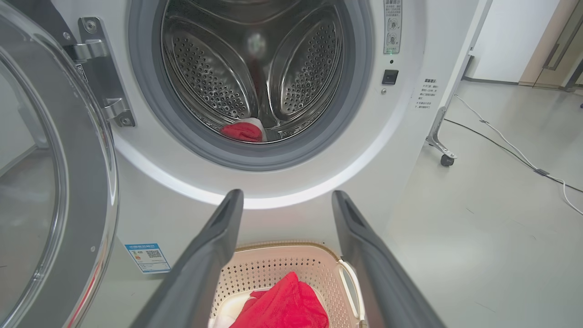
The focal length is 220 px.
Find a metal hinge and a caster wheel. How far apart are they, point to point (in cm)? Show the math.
Metal hinge: pixel (89, 53), depth ≈ 23.2 cm
Caster wheel: pixel (446, 161), depth ≈ 98.4 cm
Gap across the image ≈ 92.5 cm
Depth gap = 98.4 − 23.2 = 75.2 cm
Total distance = √(gap across the image² + depth gap²) = √(92.5² + 75.2²) = 119.2 cm
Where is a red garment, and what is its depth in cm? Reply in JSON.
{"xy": [284, 306], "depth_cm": 40.8}
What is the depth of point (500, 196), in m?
0.833
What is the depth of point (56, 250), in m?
0.189
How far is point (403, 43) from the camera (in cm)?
29.1
